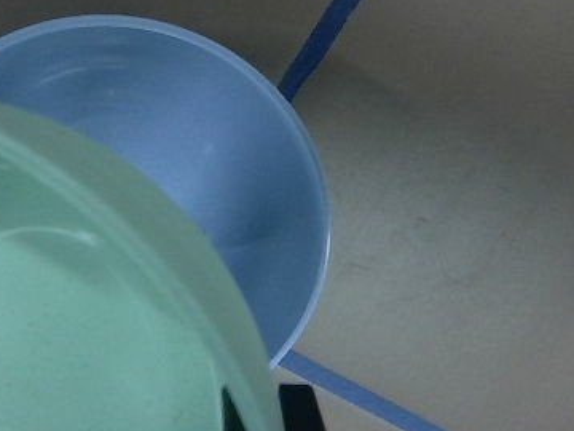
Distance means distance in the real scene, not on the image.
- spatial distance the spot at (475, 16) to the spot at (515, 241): 10.7 cm.
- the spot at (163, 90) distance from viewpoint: 27.5 cm.
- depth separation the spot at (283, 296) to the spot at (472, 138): 6.0 cm.
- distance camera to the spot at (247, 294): 28.8 cm.
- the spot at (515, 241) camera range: 35.6 cm.
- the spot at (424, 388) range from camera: 37.4 cm.
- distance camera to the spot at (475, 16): 31.6 cm.
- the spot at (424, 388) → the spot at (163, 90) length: 19.9 cm.
